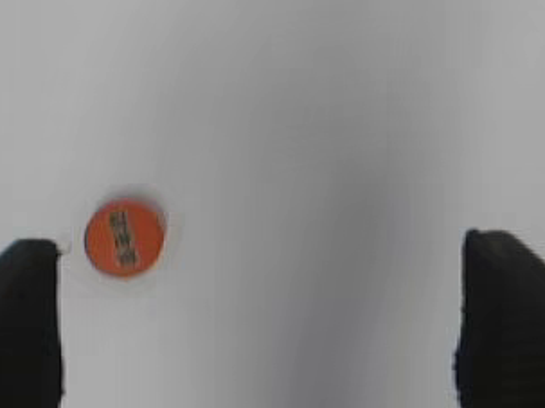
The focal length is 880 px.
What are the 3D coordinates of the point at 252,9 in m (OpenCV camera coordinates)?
(-0.008, -0.078, 0.347)

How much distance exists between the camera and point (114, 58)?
33.9 cm

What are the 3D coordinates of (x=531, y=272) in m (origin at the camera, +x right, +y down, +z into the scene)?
(0.031, 0.008, 0.106)

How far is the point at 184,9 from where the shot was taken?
344mm

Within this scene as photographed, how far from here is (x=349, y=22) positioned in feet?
1.154

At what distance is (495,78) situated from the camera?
357 millimetres

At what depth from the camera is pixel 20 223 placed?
0.329 m

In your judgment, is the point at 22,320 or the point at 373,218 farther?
the point at 373,218

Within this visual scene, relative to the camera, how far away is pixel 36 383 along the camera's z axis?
109mm

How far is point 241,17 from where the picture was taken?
0.346m

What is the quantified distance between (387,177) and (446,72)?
5.0 cm

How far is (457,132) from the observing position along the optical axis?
1.158 feet

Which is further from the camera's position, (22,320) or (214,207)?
(214,207)

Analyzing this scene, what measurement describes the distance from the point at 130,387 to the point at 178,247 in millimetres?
53

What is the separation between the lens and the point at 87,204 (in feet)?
1.091

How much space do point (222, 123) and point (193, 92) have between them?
0.054 feet

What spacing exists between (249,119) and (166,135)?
0.033m

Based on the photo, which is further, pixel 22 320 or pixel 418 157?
pixel 418 157

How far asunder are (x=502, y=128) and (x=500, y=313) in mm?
263

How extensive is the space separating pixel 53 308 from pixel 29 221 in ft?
0.731

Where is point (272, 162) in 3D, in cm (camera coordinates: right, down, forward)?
(0.0, -1.6, 34.3)
